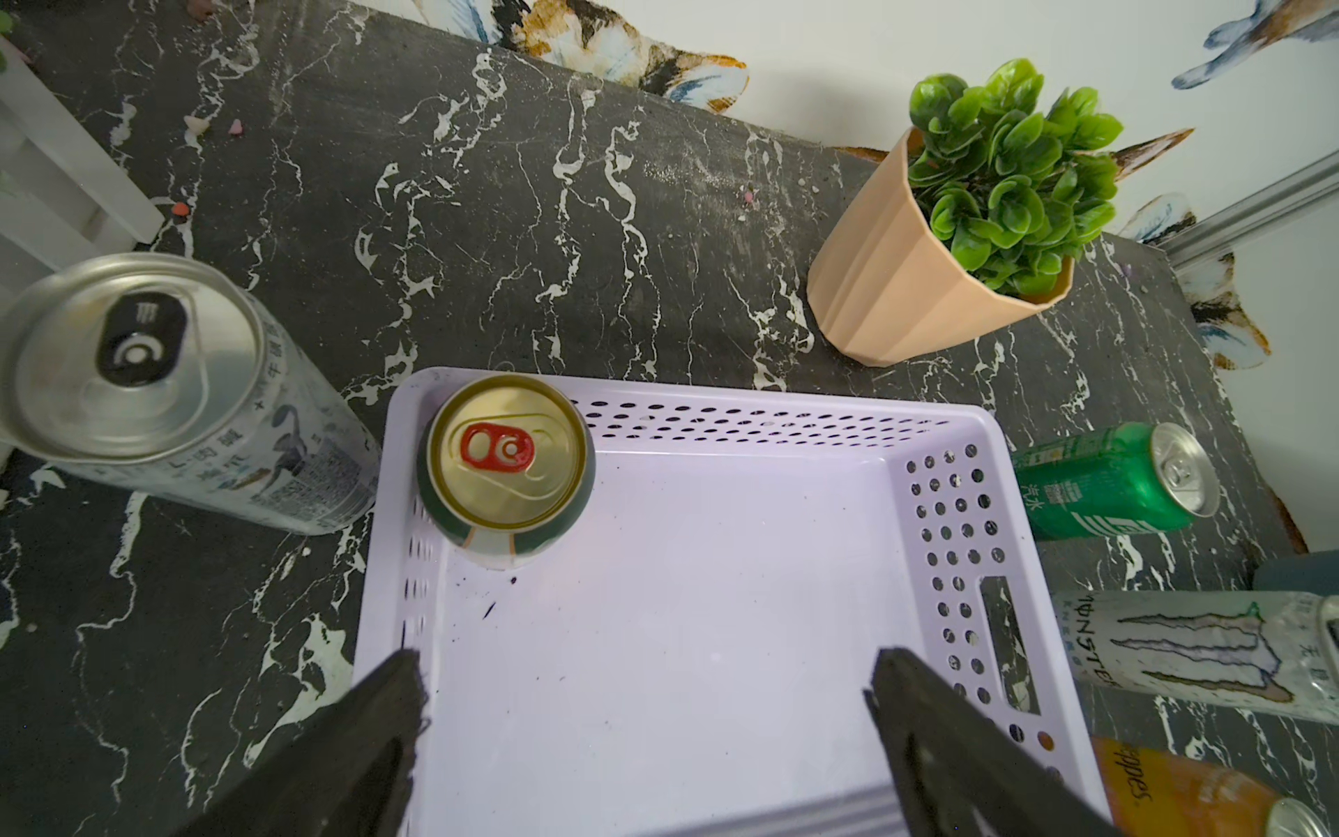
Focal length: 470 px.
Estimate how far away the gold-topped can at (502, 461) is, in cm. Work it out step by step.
Real size ~ 6.0 cm
Endpoints: (450, 398), (561, 534)
Size in pixels = sqrt((561 - 450)**2 + (534 - 398)**2) = 176 px
Distance from the camera = focal length * real size / size in pixels = 470 * 6.0 / 176 = 16.0 cm
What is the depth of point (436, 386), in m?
0.197
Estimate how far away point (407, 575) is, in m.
0.184
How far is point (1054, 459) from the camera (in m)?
0.324
